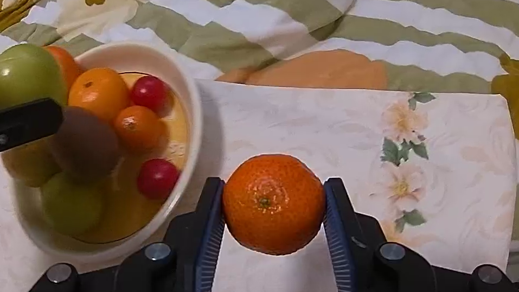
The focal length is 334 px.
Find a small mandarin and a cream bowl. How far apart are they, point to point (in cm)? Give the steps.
Small mandarin: at (274, 203), depth ≈ 10.1 cm
Cream bowl: at (193, 114), depth ≈ 24.2 cm
Difference across the image ≈ 6.4 cm
Depth difference = 24.2 − 10.1 = 14.1 cm
Total distance = √(difference across the image² + depth difference²) = √(6.4² + 14.1²) = 15.5 cm
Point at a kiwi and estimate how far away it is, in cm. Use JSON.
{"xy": [84, 143], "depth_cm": 19.9}
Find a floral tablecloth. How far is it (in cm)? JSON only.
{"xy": [434, 168], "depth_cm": 22.3}
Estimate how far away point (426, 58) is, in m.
0.45
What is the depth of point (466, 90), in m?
0.39
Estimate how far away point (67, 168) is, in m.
0.20
